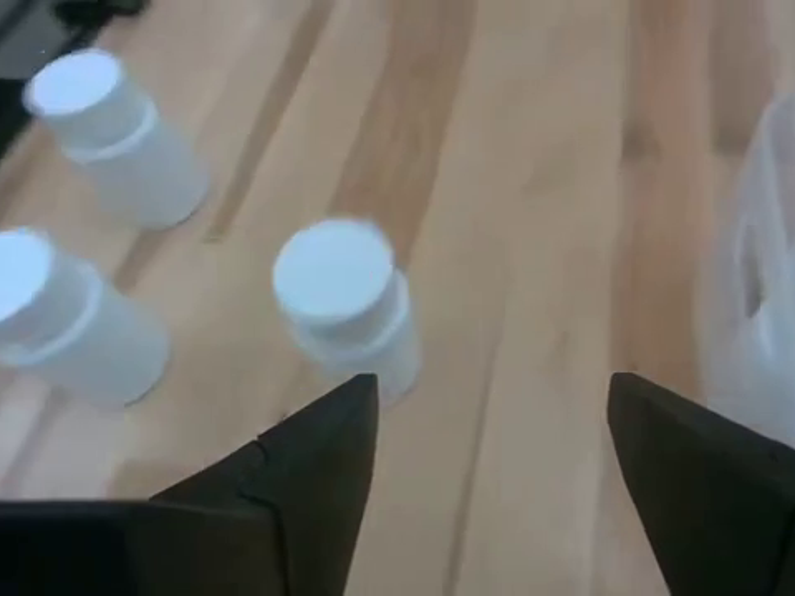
With respect to the gripper tips, the lateral displacement of the cap at (x=90, y=105) is 0.142 m to the left.
With respect to the gripper tips, the lateral displacement of the bottle at (x=340, y=287) is 0.040 m to the left.
The bottle at (x=340, y=287) lies ahead of the gripper tips, along the gripper axis, by 0.050 m.
Moving straight along its axis, the tool tip reaches the level of the cap at (x=90, y=105) after 0.116 m.
The up/down offset of the bottle at (x=340, y=287) from the tool axis, in the gripper frame, is 0.006 m up.
